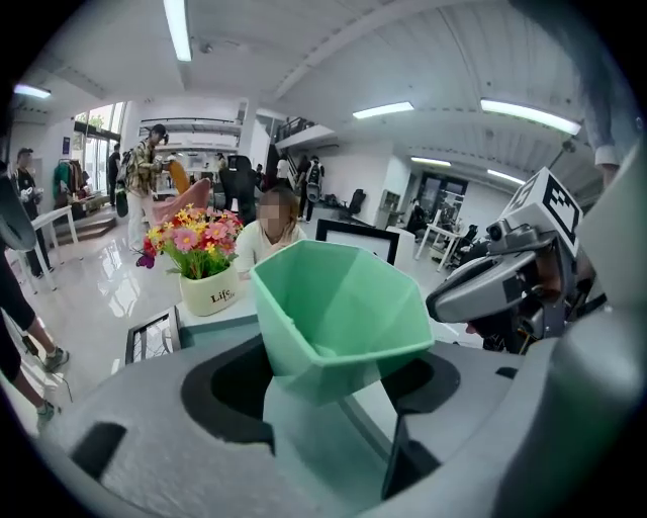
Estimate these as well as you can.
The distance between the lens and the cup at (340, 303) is 4 in.
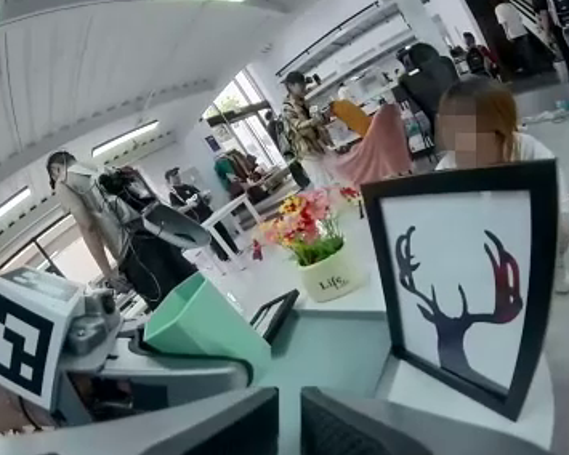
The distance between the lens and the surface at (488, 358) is 5 in.
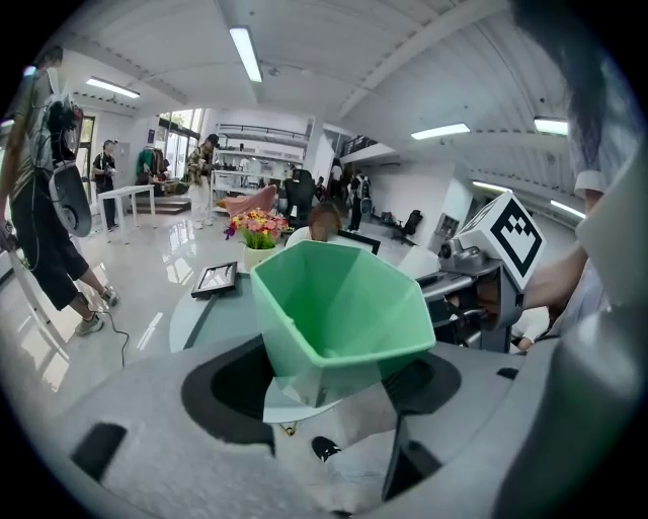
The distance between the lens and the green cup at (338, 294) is 4 in.
